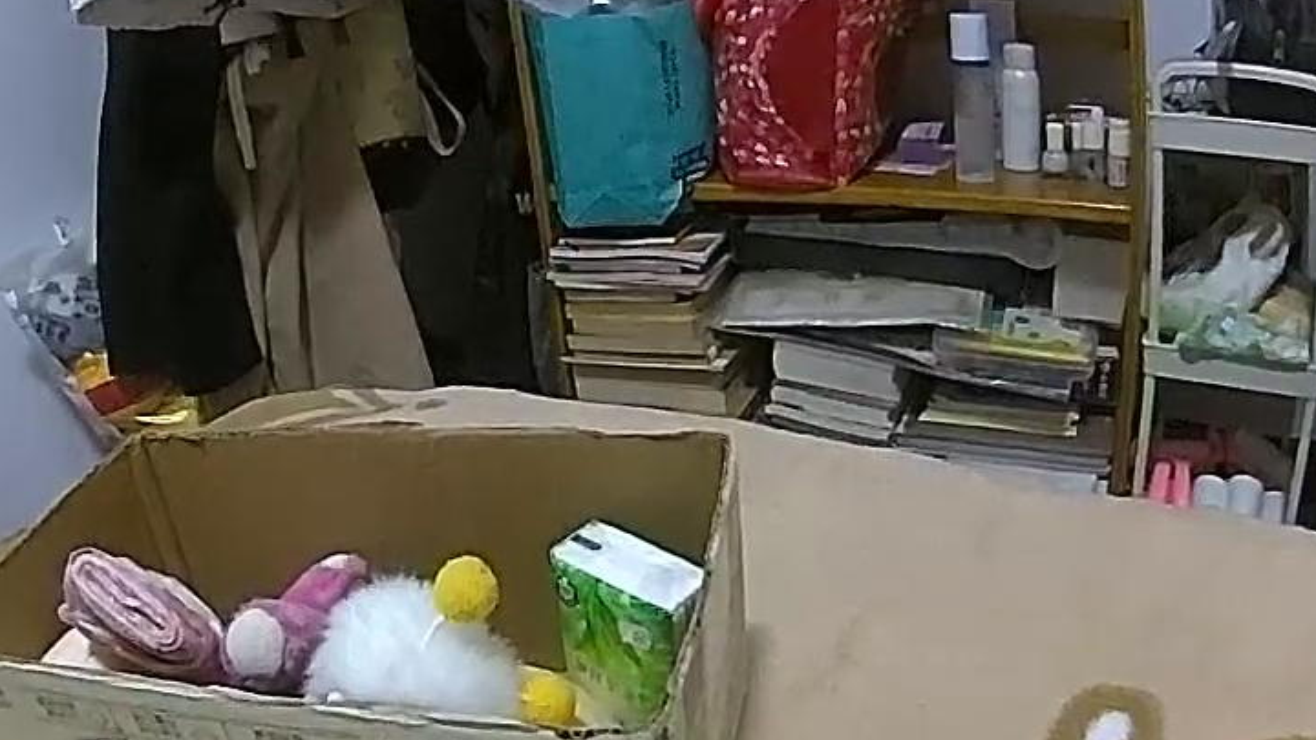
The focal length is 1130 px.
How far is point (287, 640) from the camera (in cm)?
36.0
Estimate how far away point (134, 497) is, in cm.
44.8
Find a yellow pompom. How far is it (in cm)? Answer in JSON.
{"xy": [466, 592], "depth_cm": 28.1}
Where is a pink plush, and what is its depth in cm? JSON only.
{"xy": [273, 634], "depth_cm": 35.1}
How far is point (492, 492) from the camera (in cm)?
41.0
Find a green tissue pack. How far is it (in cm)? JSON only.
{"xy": [629, 592], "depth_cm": 35.8}
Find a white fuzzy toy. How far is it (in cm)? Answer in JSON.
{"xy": [384, 651], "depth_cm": 28.5}
